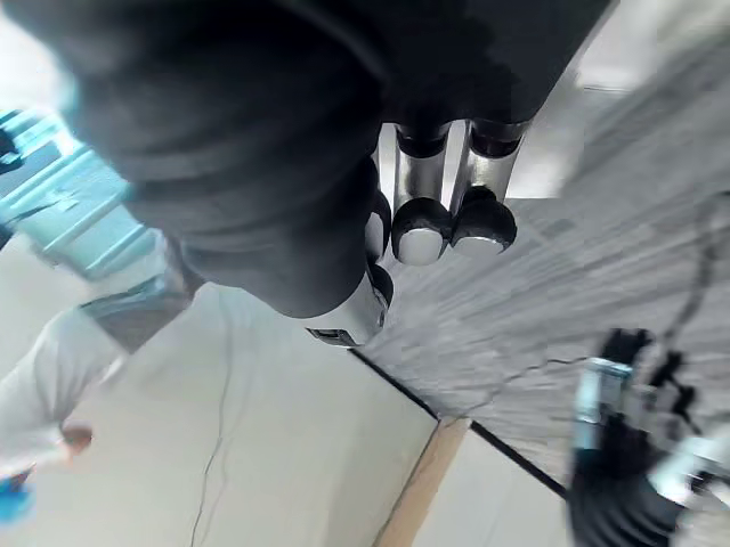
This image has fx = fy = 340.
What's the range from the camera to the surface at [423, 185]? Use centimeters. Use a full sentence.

The surface at [423, 185] appears at a camera distance of 12.1 centimeters.

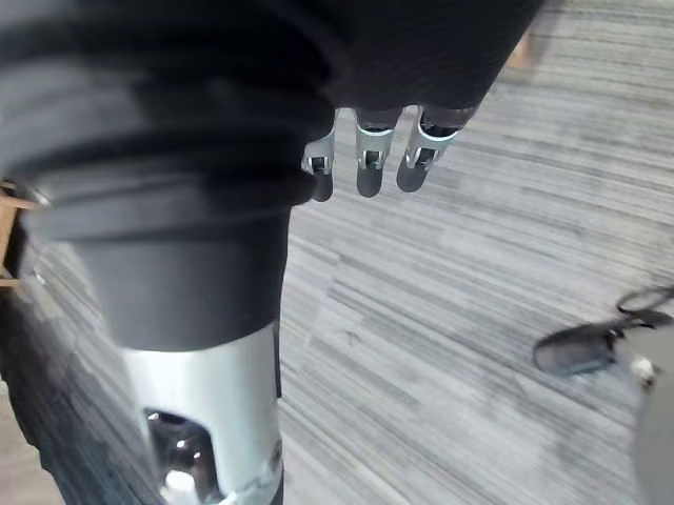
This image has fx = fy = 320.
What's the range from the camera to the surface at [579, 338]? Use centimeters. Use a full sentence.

The surface at [579, 338] appears at a camera distance of 48.7 centimeters.

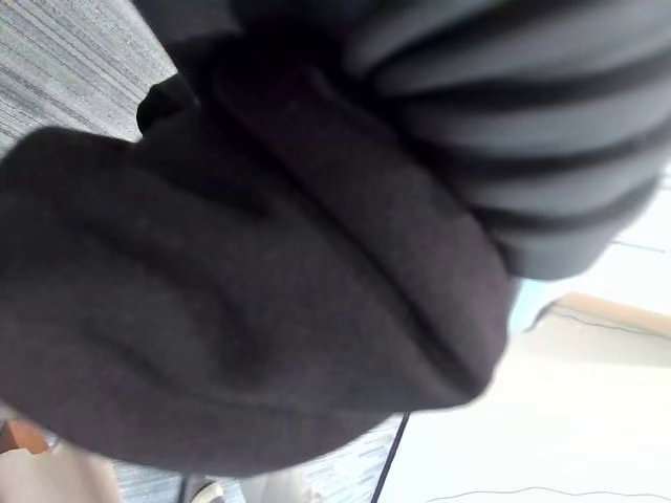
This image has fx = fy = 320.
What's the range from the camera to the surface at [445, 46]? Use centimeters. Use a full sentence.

The surface at [445, 46] appears at a camera distance of 4.8 centimeters.

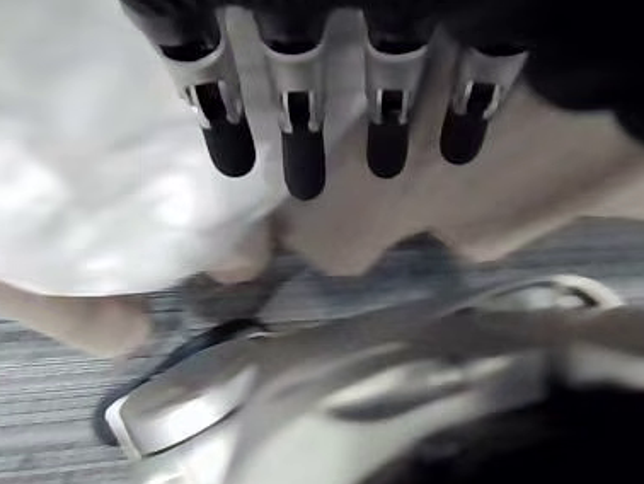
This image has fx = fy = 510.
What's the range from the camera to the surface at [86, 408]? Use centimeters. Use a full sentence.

The surface at [86, 408] appears at a camera distance of 55.7 centimeters.

